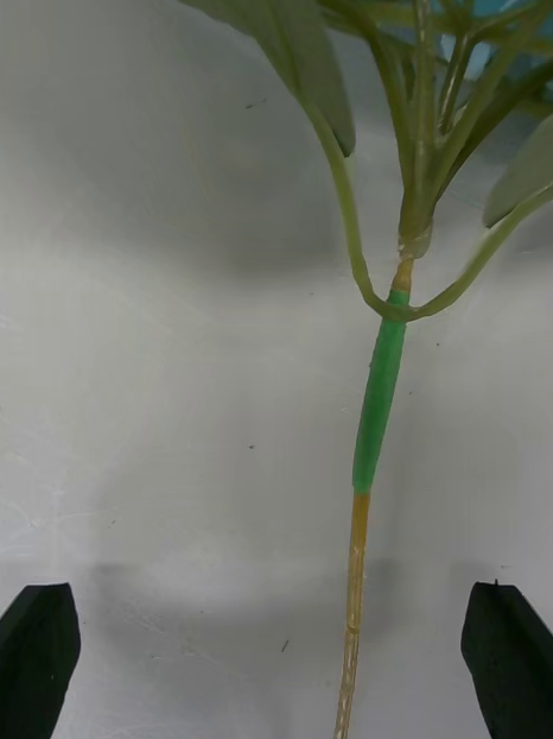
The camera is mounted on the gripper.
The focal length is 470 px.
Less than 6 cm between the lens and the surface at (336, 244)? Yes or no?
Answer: no
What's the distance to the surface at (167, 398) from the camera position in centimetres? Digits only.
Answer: 10.7
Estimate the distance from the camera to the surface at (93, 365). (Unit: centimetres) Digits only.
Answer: 10.4
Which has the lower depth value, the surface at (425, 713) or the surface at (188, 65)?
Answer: surface at (188, 65)
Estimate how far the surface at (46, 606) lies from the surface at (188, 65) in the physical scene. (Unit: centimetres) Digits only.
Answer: 11.2
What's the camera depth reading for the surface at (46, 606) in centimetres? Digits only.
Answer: 9.3
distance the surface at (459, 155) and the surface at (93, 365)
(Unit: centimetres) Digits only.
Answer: 9.1
